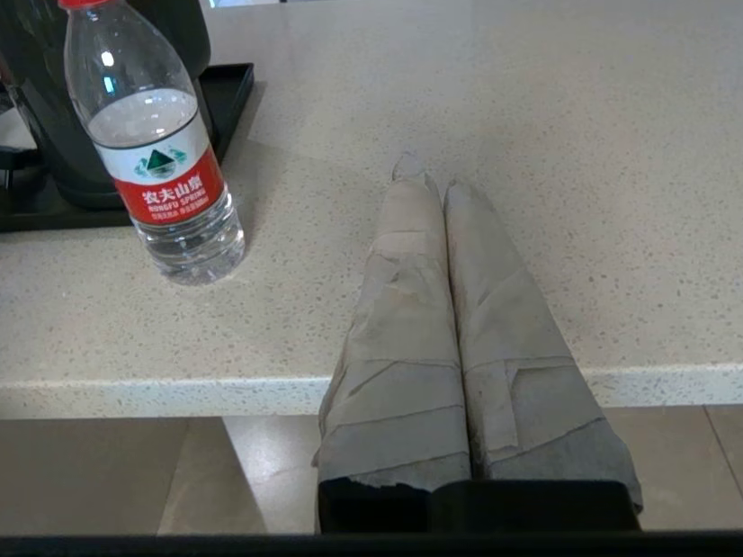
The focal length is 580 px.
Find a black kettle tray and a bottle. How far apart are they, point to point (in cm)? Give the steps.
Black kettle tray: at (39, 211), depth ~ 46.2 cm
Bottle: at (126, 76), depth ~ 29.2 cm
Offset across the image ~ 16.1 cm
Depth offset = 46.2 - 29.2 = 17.0 cm
Total distance = sqrt(offset across the image**2 + depth offset**2) = sqrt(16.1**2 + 17.0**2) = 23.4 cm
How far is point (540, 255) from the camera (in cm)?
38.3
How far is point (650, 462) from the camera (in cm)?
113.7
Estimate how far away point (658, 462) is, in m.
1.136
